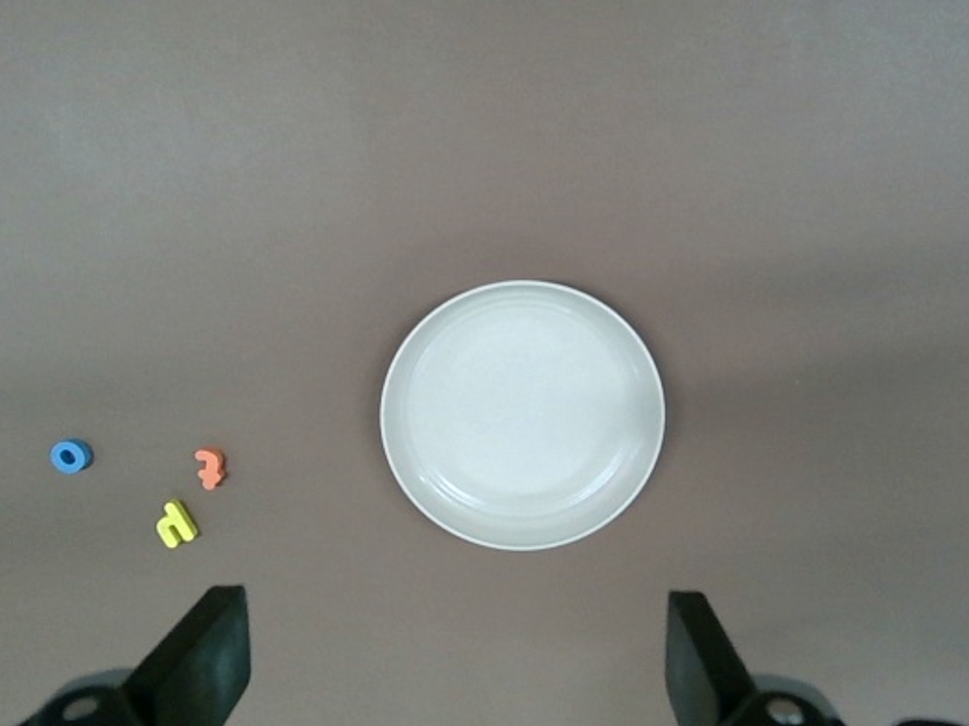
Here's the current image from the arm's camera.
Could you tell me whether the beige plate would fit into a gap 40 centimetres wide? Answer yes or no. yes
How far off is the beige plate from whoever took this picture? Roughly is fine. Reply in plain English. Maybe 52 centimetres.
